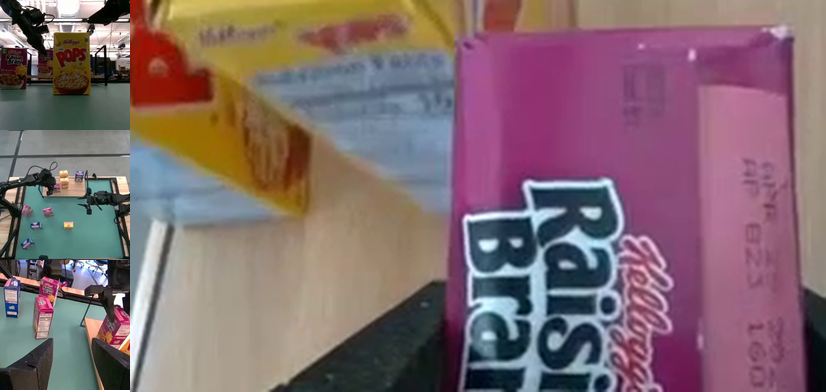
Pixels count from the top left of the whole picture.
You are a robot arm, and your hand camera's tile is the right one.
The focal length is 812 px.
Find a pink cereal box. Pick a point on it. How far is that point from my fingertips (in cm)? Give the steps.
Where the fingertips would meet: pixel (615, 316), depth: about 11.0 cm
Pink cereal box: pixel (625, 218), depth: about 8.7 cm
Ahead = object depth - fingertip depth = 8.7 - 11.0 = -2.3 cm
Right of the fingertips: about -0.1 cm
Down from the fingertips: about -1.4 cm
Straight-line distance = sqrt(ahead^2 + right^2 + down^2) = sqrt((-2.3)^2 + (-0.1)^2 + (-1.4)^2) = 2.7 cm
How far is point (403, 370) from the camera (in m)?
0.078
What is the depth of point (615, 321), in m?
0.085
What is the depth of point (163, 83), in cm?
17.6
